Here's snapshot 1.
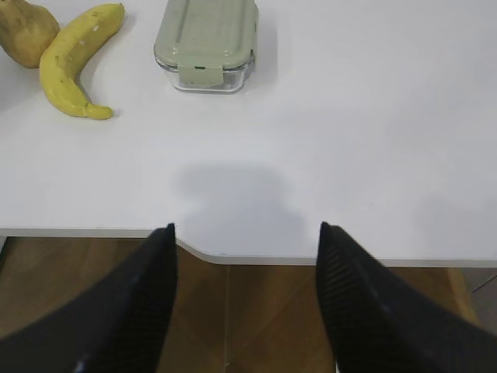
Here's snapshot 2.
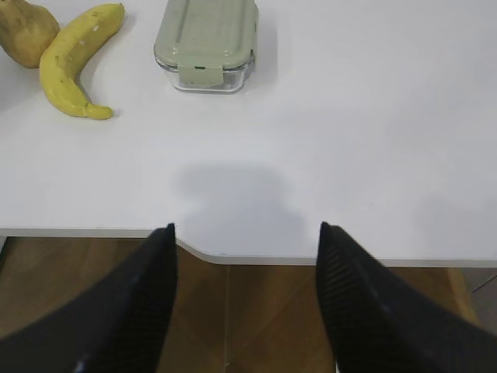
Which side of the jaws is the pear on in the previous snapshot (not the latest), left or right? Left
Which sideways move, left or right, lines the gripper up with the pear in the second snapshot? Left
